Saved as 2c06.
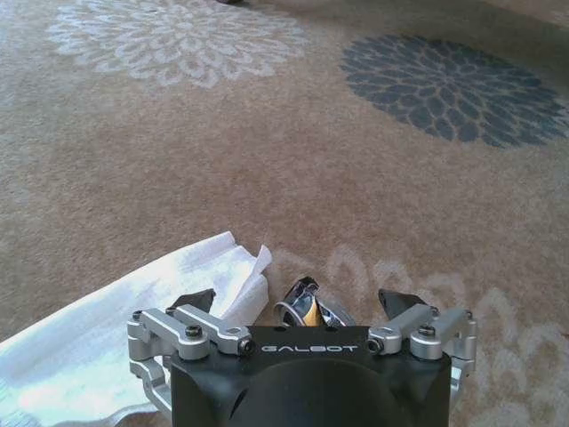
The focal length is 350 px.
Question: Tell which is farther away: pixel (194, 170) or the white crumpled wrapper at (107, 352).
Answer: pixel (194, 170)

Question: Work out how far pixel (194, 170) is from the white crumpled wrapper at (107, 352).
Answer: 7.9 inches

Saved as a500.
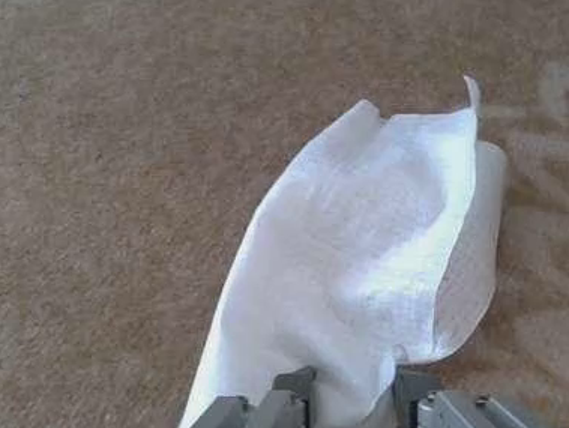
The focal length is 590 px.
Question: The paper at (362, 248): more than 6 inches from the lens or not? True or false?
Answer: true

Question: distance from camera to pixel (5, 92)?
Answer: 13.2 inches

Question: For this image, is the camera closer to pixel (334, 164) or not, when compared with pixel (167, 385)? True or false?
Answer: false

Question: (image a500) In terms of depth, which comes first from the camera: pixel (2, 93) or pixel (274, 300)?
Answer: pixel (274, 300)

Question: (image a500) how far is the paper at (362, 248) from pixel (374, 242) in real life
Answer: 0.2 inches

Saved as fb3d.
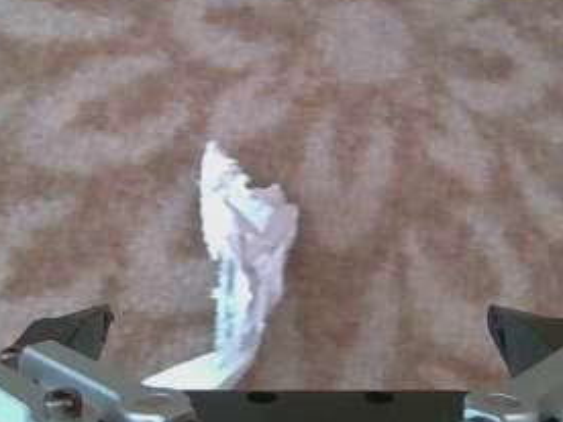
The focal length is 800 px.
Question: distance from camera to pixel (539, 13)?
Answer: 10.5 inches

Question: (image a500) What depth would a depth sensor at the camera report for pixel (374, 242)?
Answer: 9.3 inches

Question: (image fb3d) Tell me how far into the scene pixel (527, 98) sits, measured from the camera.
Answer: 10.3 inches

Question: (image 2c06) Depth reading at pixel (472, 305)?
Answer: 11.6 inches

